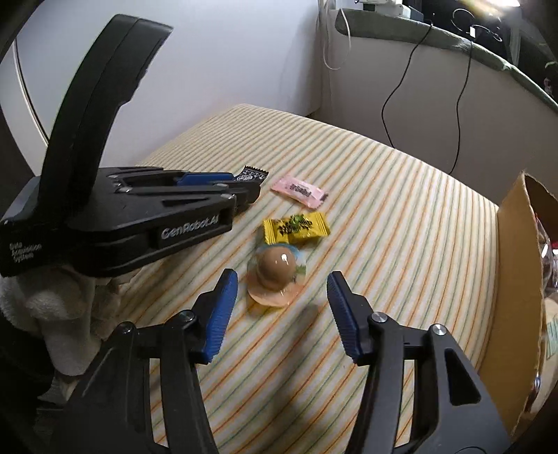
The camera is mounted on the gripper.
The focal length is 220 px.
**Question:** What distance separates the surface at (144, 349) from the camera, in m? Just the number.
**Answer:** 0.05

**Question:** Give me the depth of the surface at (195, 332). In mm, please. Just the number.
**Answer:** 67

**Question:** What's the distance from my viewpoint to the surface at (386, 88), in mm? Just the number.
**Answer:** 391

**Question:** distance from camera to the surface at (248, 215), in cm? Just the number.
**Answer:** 17

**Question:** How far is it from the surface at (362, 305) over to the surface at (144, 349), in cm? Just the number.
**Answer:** 9

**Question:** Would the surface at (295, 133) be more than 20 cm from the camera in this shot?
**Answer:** Yes.

